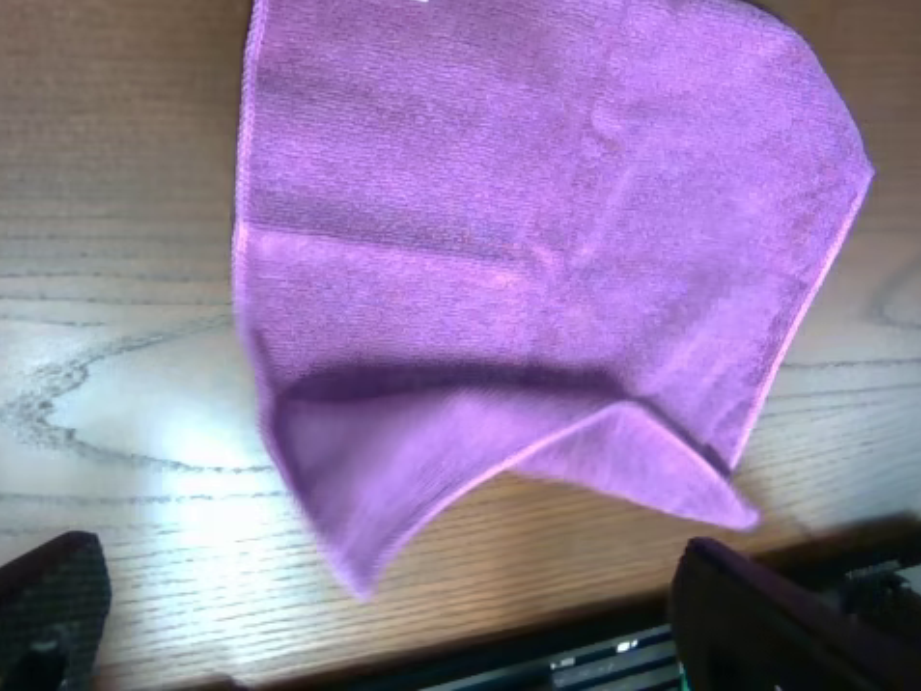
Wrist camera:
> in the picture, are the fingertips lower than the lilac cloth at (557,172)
yes
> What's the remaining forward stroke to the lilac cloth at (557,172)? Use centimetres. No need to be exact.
21 cm
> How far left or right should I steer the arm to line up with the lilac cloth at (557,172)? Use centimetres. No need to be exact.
right by 8 cm
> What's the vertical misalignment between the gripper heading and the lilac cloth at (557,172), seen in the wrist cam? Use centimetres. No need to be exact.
up by 2 cm
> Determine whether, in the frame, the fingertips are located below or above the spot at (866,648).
above
